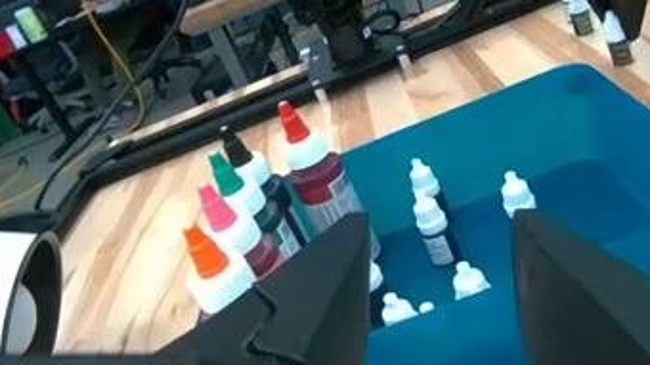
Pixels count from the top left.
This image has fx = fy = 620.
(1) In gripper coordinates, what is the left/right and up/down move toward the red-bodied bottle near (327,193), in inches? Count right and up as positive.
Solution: -1.9, -4.4
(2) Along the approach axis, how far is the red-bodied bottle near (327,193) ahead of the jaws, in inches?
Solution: 10.0
